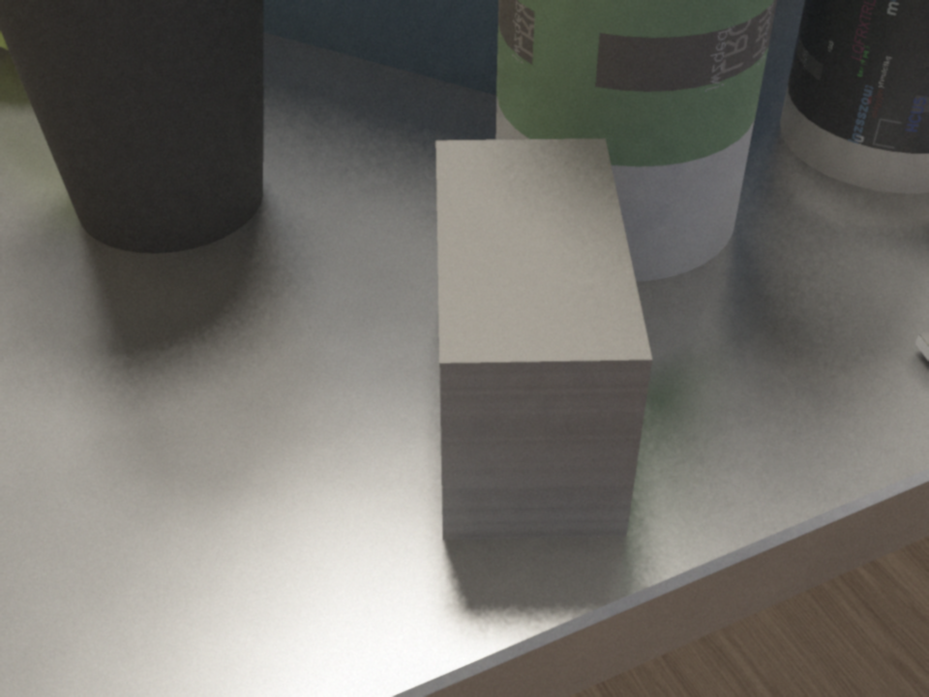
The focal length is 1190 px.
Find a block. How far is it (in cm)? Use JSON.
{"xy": [536, 342], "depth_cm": 24.6}
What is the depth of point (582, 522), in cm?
27.6
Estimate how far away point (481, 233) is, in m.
0.274
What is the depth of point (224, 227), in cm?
36.4
